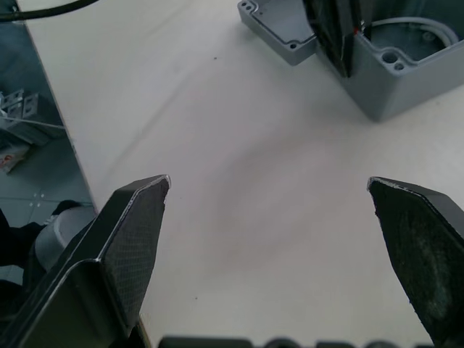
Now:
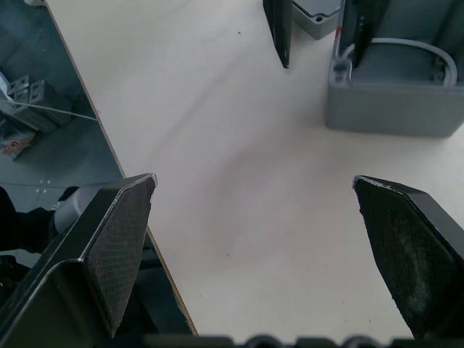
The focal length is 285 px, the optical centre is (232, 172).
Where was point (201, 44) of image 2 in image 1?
[178, 70]
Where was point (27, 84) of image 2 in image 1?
[20, 98]
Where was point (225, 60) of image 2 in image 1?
[201, 87]
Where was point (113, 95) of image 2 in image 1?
[88, 122]
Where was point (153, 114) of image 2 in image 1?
[127, 143]
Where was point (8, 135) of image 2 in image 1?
[2, 148]
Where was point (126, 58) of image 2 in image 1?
[103, 83]
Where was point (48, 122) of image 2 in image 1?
[42, 135]
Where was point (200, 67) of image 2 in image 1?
[176, 93]
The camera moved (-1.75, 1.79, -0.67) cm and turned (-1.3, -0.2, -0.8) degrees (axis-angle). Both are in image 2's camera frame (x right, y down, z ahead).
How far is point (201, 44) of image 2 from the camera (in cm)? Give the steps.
Same point in image 1: (178, 70)
Lens distortion: small
Without the rotation = (178, 70) rotated by (1.3, 0.2, 0.8) degrees = (180, 62)
Shift in x = 180 - 201 = -21 px
Pixels from centre = 180 - 232 = -52 px
Depth = (focal length × move right - pixels from centre × move ahead) / shift = (285 × (-1.75) - (-52) × (-0.67)) / (-21) = (-498.75 - 34.84) / (-21) = -533.59 / (-21) = 25.4 cm
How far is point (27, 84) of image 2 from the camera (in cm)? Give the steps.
Same point in image 1: (20, 98)
Lens distortion: small
Without the rotation = (20, 98) rotated by (1.3, 0.2, 0.8) degrees = (21, 88)
Shift in x = 21 - 27 = -6 px, too small to triangulate
Depth ≈ 117.8 cm
